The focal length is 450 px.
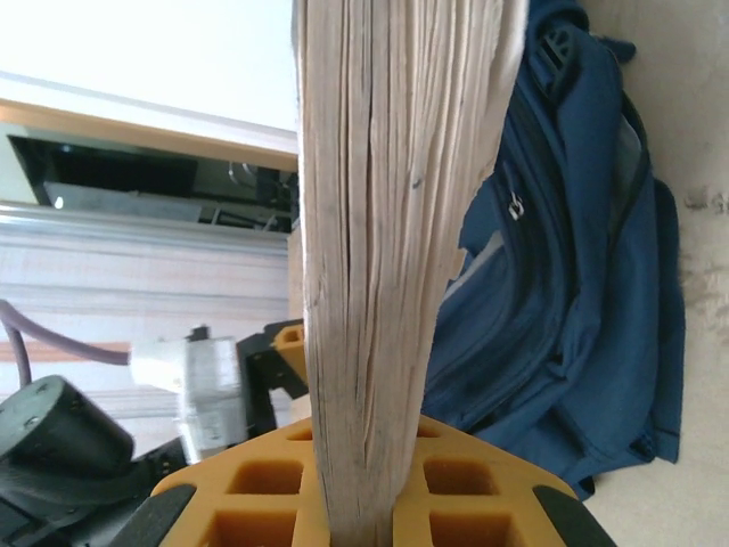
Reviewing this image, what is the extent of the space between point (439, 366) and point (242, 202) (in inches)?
139.88

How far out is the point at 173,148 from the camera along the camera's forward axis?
0.747m

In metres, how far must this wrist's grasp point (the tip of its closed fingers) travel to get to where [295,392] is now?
0.245

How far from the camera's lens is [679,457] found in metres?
0.238

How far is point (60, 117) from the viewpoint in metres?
0.638

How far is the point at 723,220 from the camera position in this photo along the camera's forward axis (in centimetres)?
22.7

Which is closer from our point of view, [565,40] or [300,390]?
[565,40]

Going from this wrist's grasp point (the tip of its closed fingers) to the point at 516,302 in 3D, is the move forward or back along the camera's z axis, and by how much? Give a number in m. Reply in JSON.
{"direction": "forward", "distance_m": 0.160}

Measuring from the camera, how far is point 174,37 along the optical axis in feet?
1.729

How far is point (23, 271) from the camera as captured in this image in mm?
791

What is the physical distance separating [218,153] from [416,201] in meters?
0.790

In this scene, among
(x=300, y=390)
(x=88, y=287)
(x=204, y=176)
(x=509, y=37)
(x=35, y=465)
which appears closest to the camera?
(x=509, y=37)

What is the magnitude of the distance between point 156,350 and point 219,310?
730mm

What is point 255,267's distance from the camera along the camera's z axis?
0.987 meters

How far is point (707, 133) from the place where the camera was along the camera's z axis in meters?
0.237

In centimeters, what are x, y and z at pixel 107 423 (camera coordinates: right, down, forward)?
(-14.4, 8.6, 25.1)

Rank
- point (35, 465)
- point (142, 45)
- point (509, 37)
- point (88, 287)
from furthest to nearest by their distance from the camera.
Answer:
point (88, 287) > point (142, 45) > point (35, 465) > point (509, 37)

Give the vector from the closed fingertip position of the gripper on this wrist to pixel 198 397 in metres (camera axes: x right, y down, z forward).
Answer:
(-0.076, 0.024, 0.112)

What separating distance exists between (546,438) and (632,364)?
0.067 metres

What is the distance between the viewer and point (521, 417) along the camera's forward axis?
26.1 cm

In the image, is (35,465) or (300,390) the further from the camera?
(300,390)

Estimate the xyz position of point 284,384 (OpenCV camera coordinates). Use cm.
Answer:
(-5.5, 8.1, 31.9)

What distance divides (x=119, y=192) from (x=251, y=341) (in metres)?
3.494

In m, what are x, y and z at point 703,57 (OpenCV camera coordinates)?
(0.186, -0.116, 0.242)

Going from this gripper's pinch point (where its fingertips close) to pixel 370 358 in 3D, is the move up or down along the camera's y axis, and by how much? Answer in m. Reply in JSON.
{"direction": "up", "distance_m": 0.022}

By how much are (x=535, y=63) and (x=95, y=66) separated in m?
0.548

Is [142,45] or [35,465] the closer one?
[35,465]
